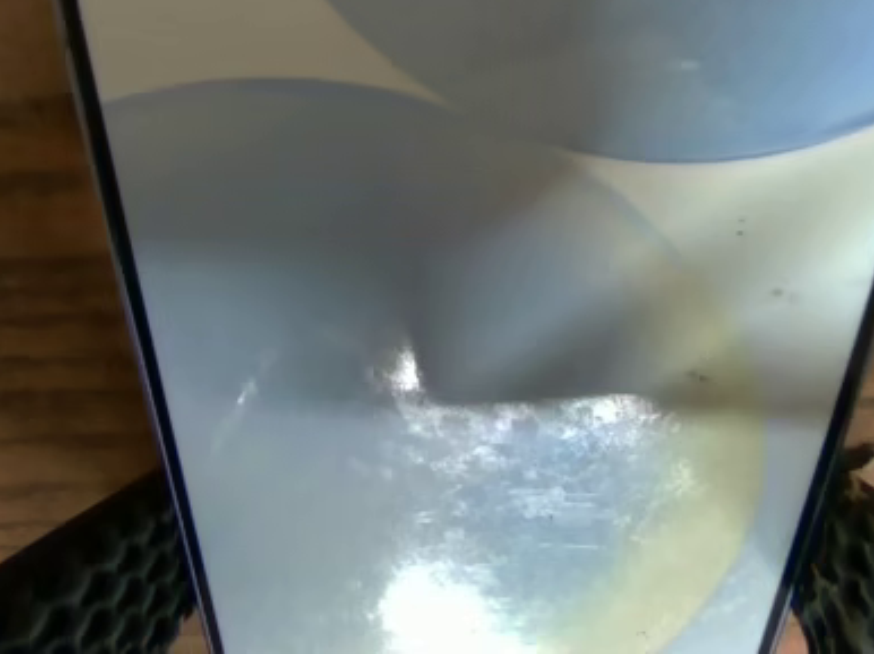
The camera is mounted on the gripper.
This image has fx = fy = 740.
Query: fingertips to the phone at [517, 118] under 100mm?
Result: yes
